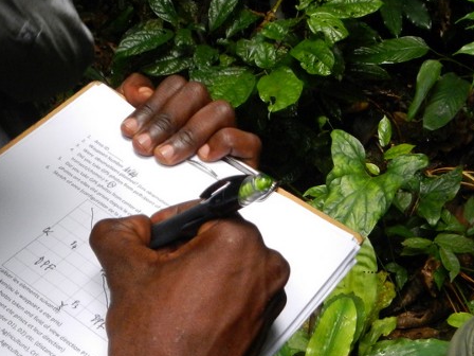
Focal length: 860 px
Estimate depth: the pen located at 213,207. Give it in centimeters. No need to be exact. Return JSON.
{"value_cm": 62}
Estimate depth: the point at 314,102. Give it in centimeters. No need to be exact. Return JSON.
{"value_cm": 123}
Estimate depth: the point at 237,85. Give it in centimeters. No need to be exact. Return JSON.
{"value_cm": 103}
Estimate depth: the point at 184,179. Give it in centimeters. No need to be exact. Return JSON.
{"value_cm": 70}
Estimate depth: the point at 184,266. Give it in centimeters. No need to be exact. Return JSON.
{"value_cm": 60}
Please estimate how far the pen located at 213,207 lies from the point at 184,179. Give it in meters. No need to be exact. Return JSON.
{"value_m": 0.09}
